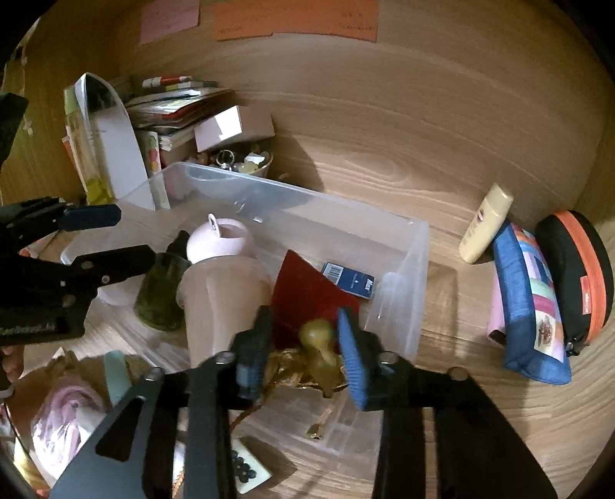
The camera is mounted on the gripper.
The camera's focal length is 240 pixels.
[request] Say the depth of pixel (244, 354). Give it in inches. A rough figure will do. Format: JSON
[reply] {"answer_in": 3}
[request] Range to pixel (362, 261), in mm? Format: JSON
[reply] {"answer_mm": 207}
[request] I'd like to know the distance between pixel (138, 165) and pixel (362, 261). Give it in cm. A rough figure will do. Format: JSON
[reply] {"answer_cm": 29}
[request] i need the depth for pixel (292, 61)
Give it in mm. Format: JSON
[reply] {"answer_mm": 206}
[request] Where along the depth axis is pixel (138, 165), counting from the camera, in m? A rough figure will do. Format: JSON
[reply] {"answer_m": 0.23}
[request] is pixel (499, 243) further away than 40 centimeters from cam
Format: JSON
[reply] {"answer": false}
